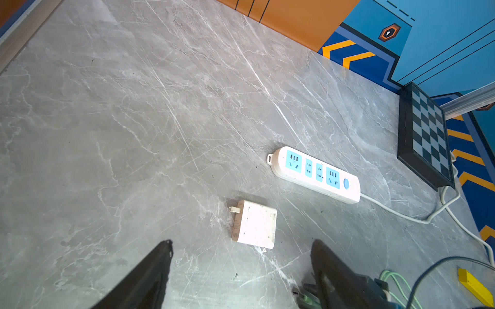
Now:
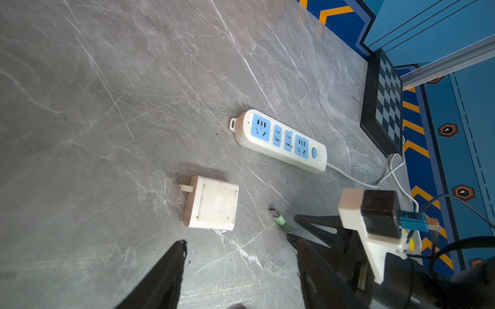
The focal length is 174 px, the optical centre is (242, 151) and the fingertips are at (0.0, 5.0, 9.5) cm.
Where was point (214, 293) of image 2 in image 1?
[257, 308]
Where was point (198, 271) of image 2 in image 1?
[243, 285]
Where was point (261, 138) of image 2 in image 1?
[295, 170]
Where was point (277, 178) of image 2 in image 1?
[311, 206]
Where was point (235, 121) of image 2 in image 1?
[271, 156]
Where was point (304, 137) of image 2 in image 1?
[334, 169]
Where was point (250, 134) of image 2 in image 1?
[284, 167]
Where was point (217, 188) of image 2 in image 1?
[259, 211]
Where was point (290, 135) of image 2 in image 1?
[321, 167]
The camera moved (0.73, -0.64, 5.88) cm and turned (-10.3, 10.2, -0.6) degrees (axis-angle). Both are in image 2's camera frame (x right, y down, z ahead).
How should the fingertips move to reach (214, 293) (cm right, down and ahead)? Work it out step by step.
Match in image 1: (257, 308)
Lens distortion: small
With the camera's turn undone = (257, 308) rotated by (10.3, -10.2, 0.6) degrees = (225, 259)
Shift in y = 259 - 293 = -34 px
Pixels from centre = 259 - 151 = 108 px
Depth = (focal length * move down - pixels from centre * move ahead) / shift = (174 * (-0.64) - 108 * 5.88) / (-34) = (-111.36 - 635.04) / (-34) = -746.4 / (-34) = 22.0 cm
Right of the camera ~ -3.5 cm
Down from the camera ~ 16.9 cm
Offset = (right, down, depth) - fingertips = (-3.5, 16.9, 22.0) - (0.0, 5.0, 9.5) = (-3.5, 11.9, 12.5) cm
Between the fingers? no
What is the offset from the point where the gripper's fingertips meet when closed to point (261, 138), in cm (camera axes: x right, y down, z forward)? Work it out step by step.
Match in image 1: (295, 170)
Lens distortion: small
With the camera's turn undone = (295, 170) rotated by (10.3, -10.2, 0.6) degrees = (262, 139)
Shift in x = 262 - 261 = 1 px, too small to triangulate
Depth ~ 26.0 cm
Right of the camera = (x - centre x) * depth / focal length = (261 - 242) * 26.0 / 174 = 2.8 cm
Down from the camera = (y - centre y) * depth / focal length = (138 - 151) * 26.0 / 174 = -1.9 cm
Offset = (right, down, depth) - fingertips = (2.8, -1.9, 26.0) - (0.0, 5.0, 9.5) = (2.8, -6.9, 16.5) cm
Between the fingers? no
